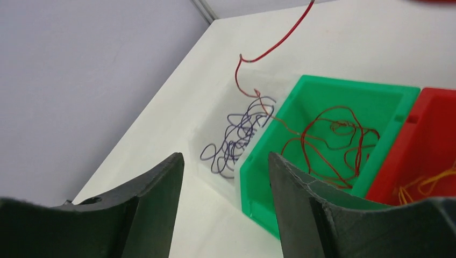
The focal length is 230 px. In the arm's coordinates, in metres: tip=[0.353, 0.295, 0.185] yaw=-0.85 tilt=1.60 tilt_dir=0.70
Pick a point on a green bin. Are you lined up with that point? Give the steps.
Green bin: pixel (349, 86)
Going straight down, the gripper lands at: (309, 230)
Error right in the picture ≈ 0.094 m
Error up in the picture ≈ 0.105 m
Picture right, in the arm's axes = (cos(yaw), sin(yaw)) = (cos(-0.85), sin(-0.85)) = (0.660, -0.751)
Picture up, in the arm's axes = (-sin(yaw), cos(yaw)) = (0.751, 0.660)
Move = error right · picture right + error up · picture up = 0.094 · (0.660, -0.751) + 0.105 · (0.751, 0.660) = (0.141, -0.001) m
Goal = tip + move = (0.353, 0.295) + (0.141, -0.001) = (0.494, 0.294) m
Length of the move = √(0.141² + (-0.001)²) = 0.141 m
Lined up (within 0.02 m)? 0.141 ≥ 0.02, so no
